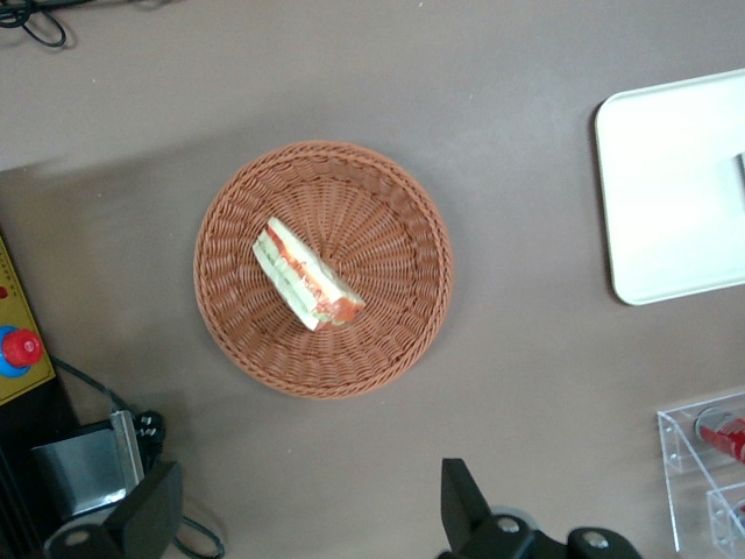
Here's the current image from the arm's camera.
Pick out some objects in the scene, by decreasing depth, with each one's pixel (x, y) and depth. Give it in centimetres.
1. clear acrylic box: [706, 486], 62.9 cm
2. white plastic tray: [672, 163], 56.5 cm
3. brown wicker basket: [376, 226], 54.4 cm
4. yellow emergency stop box: [14, 310], 51.8 cm
5. sandwich: [313, 292], 45.0 cm

